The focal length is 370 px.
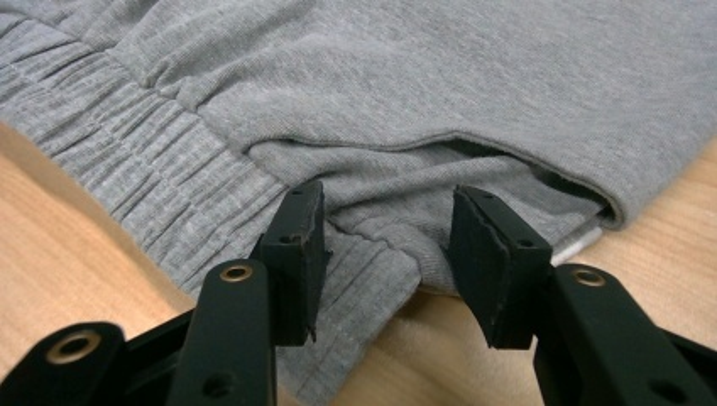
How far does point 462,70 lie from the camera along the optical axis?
5.65 inches

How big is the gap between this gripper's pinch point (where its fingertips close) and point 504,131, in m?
0.049

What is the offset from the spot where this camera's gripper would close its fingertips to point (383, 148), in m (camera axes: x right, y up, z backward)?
(-0.001, 0.024, -0.006)

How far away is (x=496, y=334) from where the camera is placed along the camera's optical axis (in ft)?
0.238

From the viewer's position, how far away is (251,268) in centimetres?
6.9

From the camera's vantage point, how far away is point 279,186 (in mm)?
111

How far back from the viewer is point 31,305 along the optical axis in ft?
0.470

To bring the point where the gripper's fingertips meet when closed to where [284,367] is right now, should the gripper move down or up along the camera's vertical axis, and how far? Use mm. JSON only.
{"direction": "down", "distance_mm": 33}

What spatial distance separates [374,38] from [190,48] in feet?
0.248

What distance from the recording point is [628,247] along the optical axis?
0.122m

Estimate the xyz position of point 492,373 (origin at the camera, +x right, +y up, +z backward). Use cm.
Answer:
(4.2, -5.3, -11.4)

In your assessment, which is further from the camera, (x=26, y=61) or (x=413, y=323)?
(x=26, y=61)

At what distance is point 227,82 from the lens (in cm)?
13.9

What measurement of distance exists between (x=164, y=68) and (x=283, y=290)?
11.8cm

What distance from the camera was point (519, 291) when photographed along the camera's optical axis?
7.0 centimetres

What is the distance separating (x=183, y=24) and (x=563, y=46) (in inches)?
6.33

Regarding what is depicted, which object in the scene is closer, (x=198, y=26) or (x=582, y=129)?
(x=582, y=129)

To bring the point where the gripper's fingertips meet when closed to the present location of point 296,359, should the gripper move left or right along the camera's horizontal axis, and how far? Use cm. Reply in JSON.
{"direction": "left", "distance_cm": 2.4}

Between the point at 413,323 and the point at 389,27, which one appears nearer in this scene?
the point at 413,323

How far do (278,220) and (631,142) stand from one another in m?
0.117

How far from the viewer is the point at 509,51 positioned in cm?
15.0

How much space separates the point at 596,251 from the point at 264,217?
10.2 centimetres

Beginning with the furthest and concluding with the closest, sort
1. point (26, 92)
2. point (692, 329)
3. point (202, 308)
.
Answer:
point (26, 92), point (692, 329), point (202, 308)

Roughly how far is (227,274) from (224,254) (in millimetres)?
35

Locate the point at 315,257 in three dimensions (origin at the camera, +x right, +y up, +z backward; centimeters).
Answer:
(-0.9, -1.2, -8.2)

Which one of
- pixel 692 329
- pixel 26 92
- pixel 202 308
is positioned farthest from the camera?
pixel 26 92

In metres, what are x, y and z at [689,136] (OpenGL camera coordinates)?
(0.114, 0.023, -0.125)
